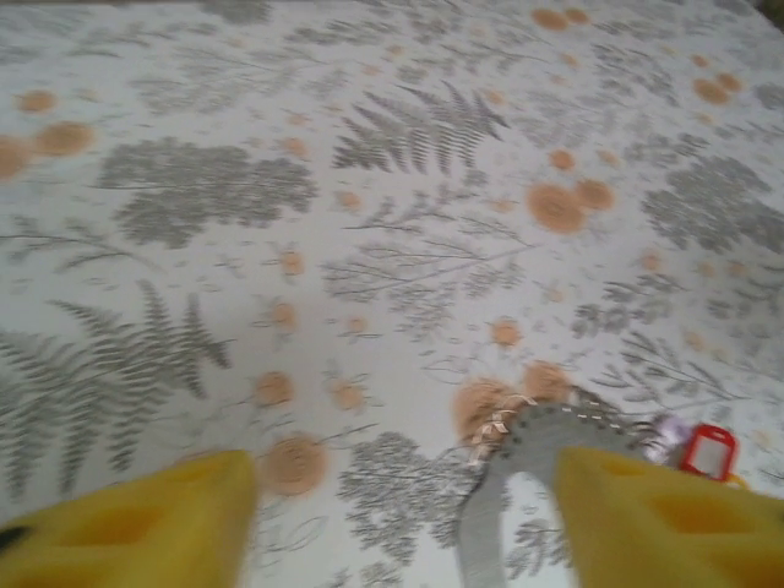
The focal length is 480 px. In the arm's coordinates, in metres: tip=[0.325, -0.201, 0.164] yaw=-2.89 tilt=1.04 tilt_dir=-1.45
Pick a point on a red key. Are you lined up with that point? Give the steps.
Red key: at (708, 451)
Where the gripper would land, going straight down: (333, 544)
Error right in the picture ≈ 0.212 m
Error up in the picture ≈ 0.049 m
Picture right, in the arm's axes = (cos(yaw), sin(yaw)) = (cos(-2.89), sin(-2.89)) = (-0.969, -0.249)
Picture up, in the arm's axes = (-sin(yaw), cos(yaw)) = (0.249, -0.969)
Move = error right × picture right + error up × picture up = 0.212 × (-0.969, -0.249) + 0.049 × (0.249, -0.969) = (-0.193, -0.100) m
Goal = tip + move = (0.325, -0.201) + (-0.193, -0.100) = (0.132, -0.301) m
Distance to move = √((-0.193)² + (-0.100)²) = 0.217 m
Lined up (within 0.02 m)? 0.217 ≥ 0.02, so no
